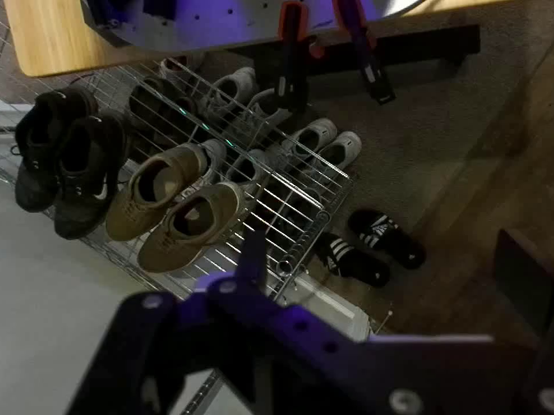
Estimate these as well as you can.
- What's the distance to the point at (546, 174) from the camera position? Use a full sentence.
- From the viewpoint of this photo, the point at (546, 174) is 1.25 metres away.
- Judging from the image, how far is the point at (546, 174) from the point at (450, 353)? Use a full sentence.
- In the real scene, the point at (546, 174) and the point at (450, 353) are separated by 1.41 metres, point to point.
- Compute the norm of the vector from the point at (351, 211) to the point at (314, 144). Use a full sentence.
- The distance of the point at (351, 211) from the point at (314, 144) is about 0.30 metres.
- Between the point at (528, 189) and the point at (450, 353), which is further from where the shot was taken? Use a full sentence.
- Of the point at (450, 353) and the point at (528, 189), the more remote from the camera is the point at (528, 189).
